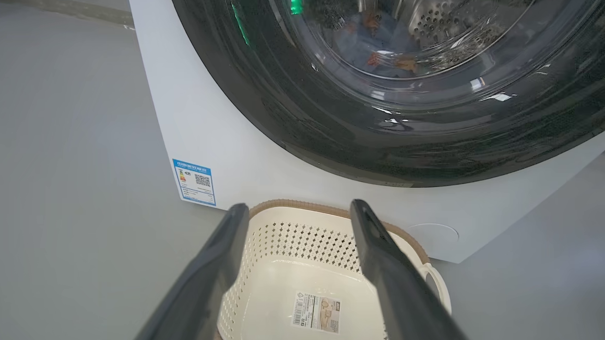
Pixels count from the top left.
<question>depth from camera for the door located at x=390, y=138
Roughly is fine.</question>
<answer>Close to 0.29 metres.</answer>
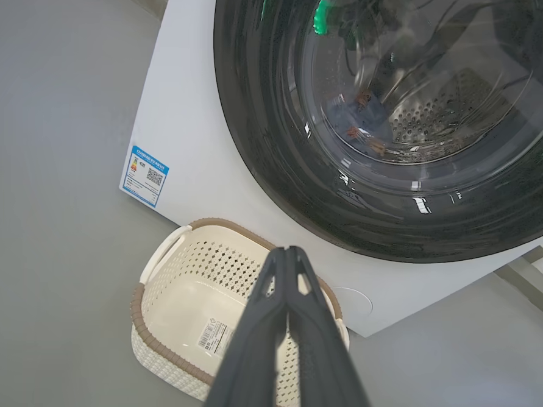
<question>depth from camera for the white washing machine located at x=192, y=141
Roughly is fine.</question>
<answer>Close to 0.44 metres.</answer>
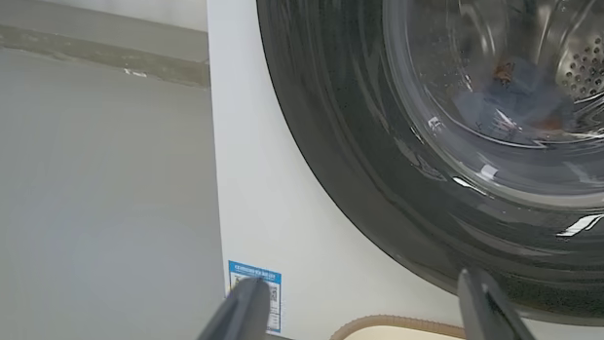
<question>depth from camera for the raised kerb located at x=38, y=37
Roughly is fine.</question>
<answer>Close to 1.32 metres.</answer>
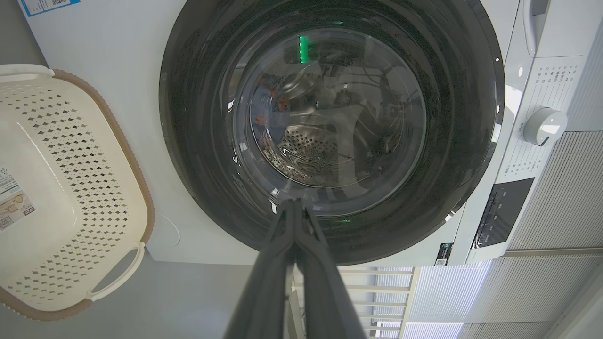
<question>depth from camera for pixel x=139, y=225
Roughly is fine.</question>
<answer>Close to 0.40 metres.</answer>
